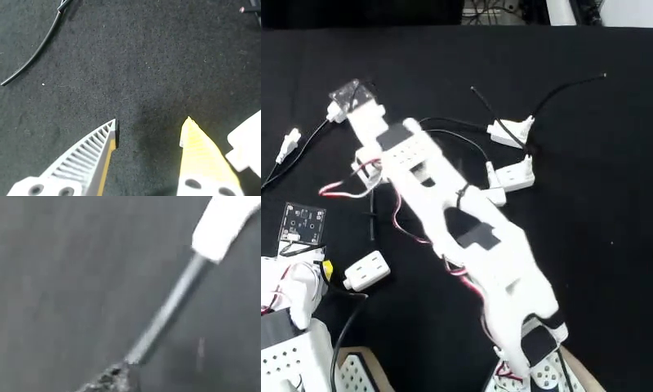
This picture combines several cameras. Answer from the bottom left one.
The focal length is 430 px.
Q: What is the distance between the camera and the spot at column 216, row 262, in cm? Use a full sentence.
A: From where the picture was taken, the spot at column 216, row 262 is about 13.5 cm away.
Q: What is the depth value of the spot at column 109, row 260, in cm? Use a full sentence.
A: From the viewpoint of this photo, the spot at column 109, row 260 is 13.9 cm away.
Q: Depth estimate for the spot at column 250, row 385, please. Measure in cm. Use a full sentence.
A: Seen from the camera, the spot at column 250, row 385 lies at a depth of 13.6 cm.
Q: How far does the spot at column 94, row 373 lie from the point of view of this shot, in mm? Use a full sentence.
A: The distance from the camera to the spot at column 94, row 373 is 142 mm.
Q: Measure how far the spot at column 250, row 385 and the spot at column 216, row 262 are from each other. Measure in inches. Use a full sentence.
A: A string stretched from the spot at column 250, row 385 to the spot at column 216, row 262 would measure 1.6 in.
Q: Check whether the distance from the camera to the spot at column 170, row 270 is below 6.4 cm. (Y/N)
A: N.
